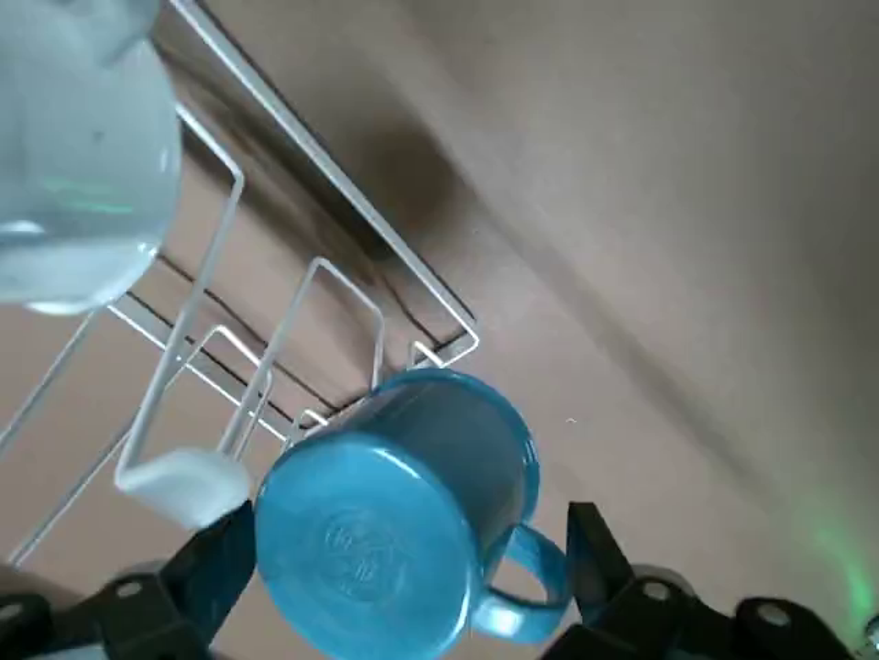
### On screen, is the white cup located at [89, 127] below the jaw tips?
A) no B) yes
A

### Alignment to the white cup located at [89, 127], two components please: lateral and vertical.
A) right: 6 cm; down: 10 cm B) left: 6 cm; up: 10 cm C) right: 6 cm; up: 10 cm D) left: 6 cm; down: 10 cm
B

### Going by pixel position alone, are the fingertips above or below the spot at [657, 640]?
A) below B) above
B

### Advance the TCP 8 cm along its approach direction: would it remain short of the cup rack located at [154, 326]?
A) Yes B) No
A

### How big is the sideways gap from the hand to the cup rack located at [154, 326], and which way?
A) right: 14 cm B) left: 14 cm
B

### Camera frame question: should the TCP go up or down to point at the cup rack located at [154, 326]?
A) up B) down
A

